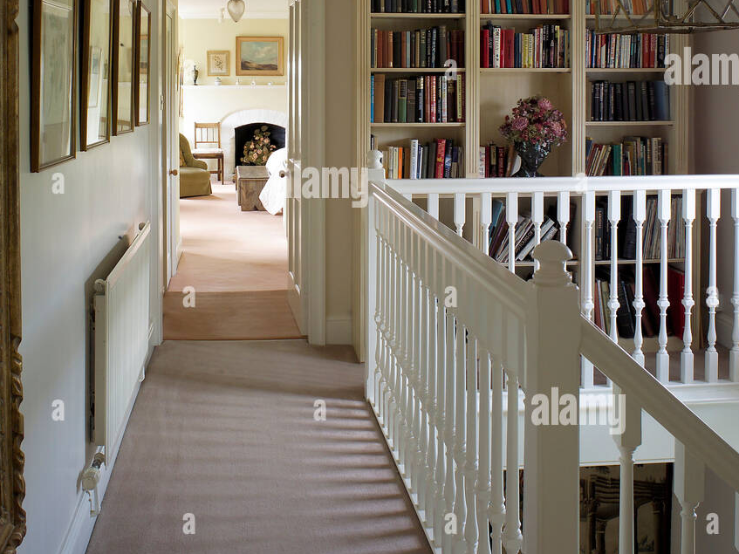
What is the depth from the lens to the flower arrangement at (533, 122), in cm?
506.6
